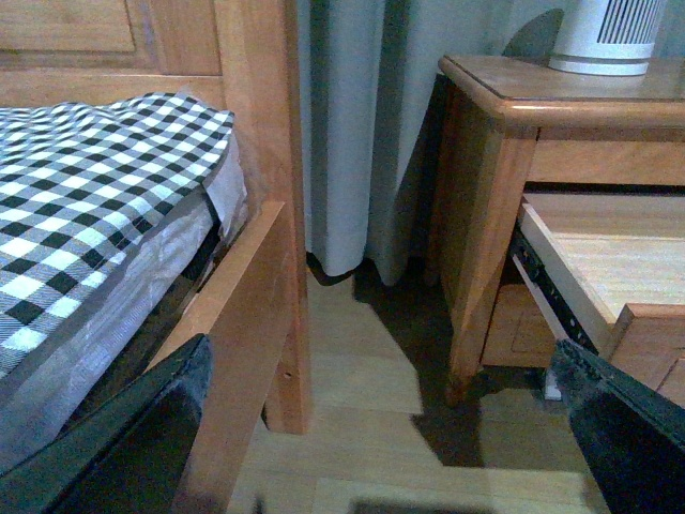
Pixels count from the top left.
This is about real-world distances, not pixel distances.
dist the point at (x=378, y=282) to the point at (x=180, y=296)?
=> Roughly 75.5 centimetres in a straight line.
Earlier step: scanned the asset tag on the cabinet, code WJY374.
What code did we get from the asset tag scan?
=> WJY374
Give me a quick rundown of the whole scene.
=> A wooden bed frame with a black-and-white checked cover is on the left, and a wooden cabinet with a pulled-out drawer is on the right. A grey-blue curtain hangs behind them, and a white cylindrical object with vertical slots sits on top of the cabinet. The floor between them looks clear.
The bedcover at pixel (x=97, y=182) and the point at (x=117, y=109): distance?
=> Around 13.7 centimetres, point to point.
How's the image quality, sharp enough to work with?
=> Yes, the scene is in reasonably clear focus with adequate light, though there are some dark shadows near the floor.
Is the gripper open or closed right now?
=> It's open, with the two dark fingers spread wide apart at the lower left and right.
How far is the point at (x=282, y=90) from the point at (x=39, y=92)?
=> I get 24.9 centimetres.
